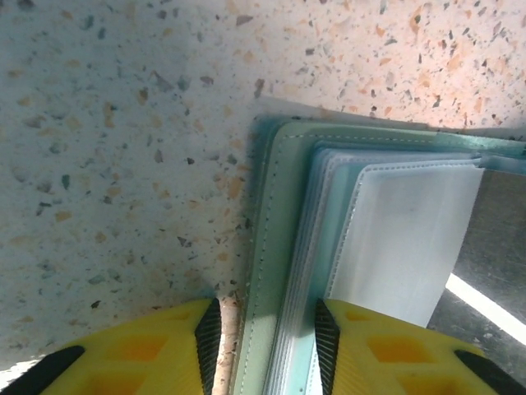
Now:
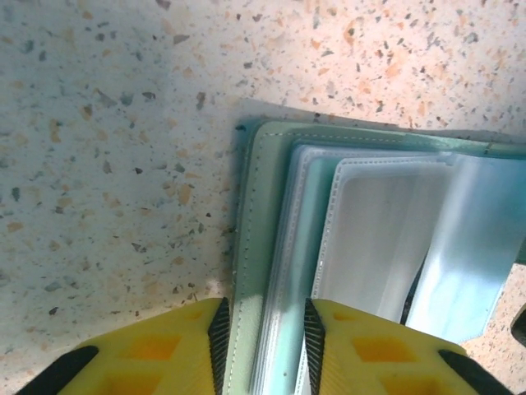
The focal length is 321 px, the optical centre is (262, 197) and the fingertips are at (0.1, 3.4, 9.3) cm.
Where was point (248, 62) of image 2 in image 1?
[310, 48]
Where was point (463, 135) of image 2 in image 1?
[516, 134]
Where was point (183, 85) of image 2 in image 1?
[243, 71]
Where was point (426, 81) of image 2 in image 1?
[486, 76]
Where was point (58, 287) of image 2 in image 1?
[102, 280]
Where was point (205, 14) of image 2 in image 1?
out of view
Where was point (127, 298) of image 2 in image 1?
[169, 293]
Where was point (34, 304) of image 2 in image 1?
[77, 297]
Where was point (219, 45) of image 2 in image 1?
[283, 28]
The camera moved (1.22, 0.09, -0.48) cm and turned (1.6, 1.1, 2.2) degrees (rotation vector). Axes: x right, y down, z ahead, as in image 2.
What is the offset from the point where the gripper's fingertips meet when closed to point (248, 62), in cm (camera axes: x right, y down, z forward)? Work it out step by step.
In image 1: (310, 48)
Lens distortion: small
Corrected for the turn = (310, 48) rotated by (-1.6, -1.1, -2.2) degrees = (298, 58)
Parallax in x = 298 − 248 = 50 px
Pixels from centre = 298 − 262 = 36 px
Depth = (focal length × move right − pixels from centre × move ahead) ÷ parallax = (321 × 1.22 − 36 × (-0.48)) ÷ 50 = (391.62 − (-17.28)) ÷ 50 = 408.9 ÷ 50 = 8.2 cm
Right of the camera = (x − centre x) × depth ÷ focal length = (248 − 262) × 8.2 ÷ 321 = -0.4 cm
Down from the camera = (y − centre y) × depth ÷ focal length = (62 − 197) × 8.2 ÷ 321 = -3.4 cm
Offset = (right, down, depth) − fingertips = (-0.4, -3.4, 8.2) − (0.1, 3.4, 9.3) = (-0.5, -6.8, -1.1) cm
If I closed now, would that point be between the fingertips? no
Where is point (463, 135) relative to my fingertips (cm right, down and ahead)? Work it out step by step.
In image 1: (516, 134)
Lens distortion: small
Corrected for the turn = (516, 134) rotated by (-1.6, -1.1, -2.2) degrees = (502, 135)
Parallax in x = 502 − 463 = 39 px
Pixels from centre = 502 − 262 = 240 px
Depth = (focal length × move right − pixels from centre × move ahead) ÷ parallax = (321 × 1.22 − 240 × (-0.48)) ÷ 39 = (391.62 − (-115.2)) ÷ 39 = 506.82 ÷ 39 = 13.0 cm
Right of the camera = (x − centre x) × depth ÷ focal length = (463 − 262) × 13.0 ÷ 321 = 8.1 cm
Down from the camera = (y − centre y) × depth ÷ focal length = (135 − 197) × 13.0 ÷ 321 = -2.5 cm
Offset = (right, down, depth) − fingertips = (8.1, -2.5, 13.0) − (0.1, 3.4, 9.3) = (8.0, -5.9, 3.7) cm
If I closed now, would that point be between the fingertips? no
